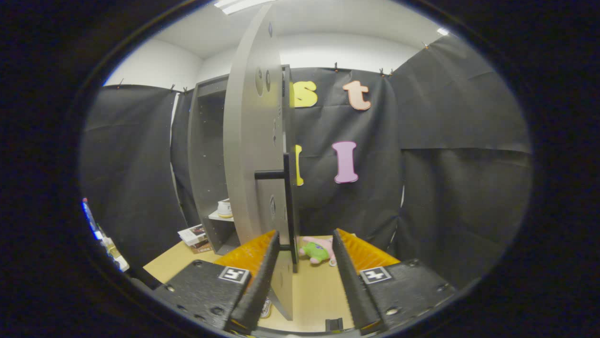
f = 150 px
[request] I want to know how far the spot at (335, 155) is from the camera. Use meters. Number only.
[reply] 0.811
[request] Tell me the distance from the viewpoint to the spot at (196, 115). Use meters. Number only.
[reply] 0.473
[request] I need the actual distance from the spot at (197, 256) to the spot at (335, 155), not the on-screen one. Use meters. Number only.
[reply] 1.063
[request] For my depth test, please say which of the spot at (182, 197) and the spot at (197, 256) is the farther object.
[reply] spot at (182, 197)
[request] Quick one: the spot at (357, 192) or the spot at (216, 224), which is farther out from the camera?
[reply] spot at (357, 192)
